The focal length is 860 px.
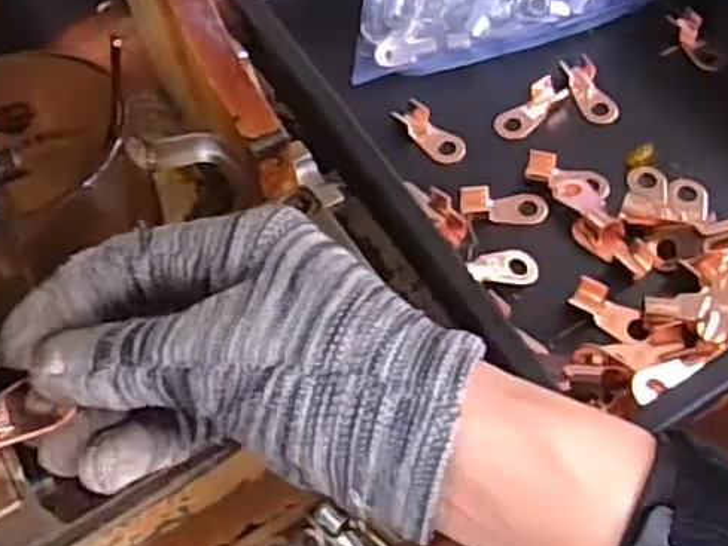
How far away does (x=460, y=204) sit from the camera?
421 millimetres

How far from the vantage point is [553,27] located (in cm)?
47.4

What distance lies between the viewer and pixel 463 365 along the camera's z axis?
0.21 m

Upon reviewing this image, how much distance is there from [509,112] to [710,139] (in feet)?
0.34

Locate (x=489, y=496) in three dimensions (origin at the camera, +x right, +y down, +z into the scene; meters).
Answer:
(0.031, 0.055, 0.215)

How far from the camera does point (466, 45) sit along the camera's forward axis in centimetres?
47.0

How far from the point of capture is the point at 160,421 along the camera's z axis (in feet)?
0.80

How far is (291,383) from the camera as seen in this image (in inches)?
8.20

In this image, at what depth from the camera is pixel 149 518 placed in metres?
0.28

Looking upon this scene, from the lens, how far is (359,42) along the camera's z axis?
47.6 cm

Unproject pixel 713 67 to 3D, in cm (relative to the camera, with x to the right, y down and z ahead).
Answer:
(19.5, -11.5, 46.5)

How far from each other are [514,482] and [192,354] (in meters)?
0.08

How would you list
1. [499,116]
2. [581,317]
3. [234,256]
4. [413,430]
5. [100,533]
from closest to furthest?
1. [413,430]
2. [234,256]
3. [100,533]
4. [581,317]
5. [499,116]

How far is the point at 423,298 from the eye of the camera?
0.39 m

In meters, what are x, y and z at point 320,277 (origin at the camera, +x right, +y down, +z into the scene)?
(-0.011, 0.001, 0.225)

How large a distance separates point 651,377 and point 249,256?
0.19 meters

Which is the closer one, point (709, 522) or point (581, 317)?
point (709, 522)

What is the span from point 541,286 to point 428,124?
0.12 meters

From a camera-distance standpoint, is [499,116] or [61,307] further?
[499,116]

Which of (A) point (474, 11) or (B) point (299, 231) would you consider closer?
(B) point (299, 231)

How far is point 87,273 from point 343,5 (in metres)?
0.31

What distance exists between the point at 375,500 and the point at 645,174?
10.46 inches

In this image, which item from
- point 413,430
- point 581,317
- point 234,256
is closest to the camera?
point 413,430
